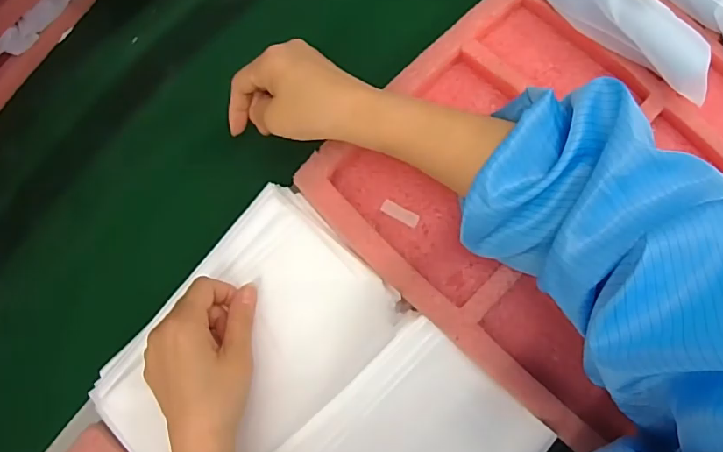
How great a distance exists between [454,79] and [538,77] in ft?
0.231

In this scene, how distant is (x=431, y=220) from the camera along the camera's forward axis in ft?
1.315

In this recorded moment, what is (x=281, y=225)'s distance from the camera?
396mm

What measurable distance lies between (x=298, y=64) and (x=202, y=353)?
20.4cm

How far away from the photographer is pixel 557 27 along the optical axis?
1.372 ft

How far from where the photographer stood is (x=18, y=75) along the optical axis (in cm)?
50.9

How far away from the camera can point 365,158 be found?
0.414m

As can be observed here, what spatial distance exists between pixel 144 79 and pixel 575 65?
0.432 meters

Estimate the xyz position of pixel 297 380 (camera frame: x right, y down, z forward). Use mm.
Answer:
(-47, 109, 372)

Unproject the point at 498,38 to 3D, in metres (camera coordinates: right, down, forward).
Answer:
(0.113, -0.159, 0.424)

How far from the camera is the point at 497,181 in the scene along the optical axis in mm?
314

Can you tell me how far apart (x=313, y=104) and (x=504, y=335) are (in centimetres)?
21.2

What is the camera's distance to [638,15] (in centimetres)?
35.7

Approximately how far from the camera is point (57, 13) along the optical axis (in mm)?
493

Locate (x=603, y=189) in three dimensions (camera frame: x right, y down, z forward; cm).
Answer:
(13.8, -2.0, 28.7)

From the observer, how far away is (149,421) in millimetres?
375

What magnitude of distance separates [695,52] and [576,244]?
0.213 meters
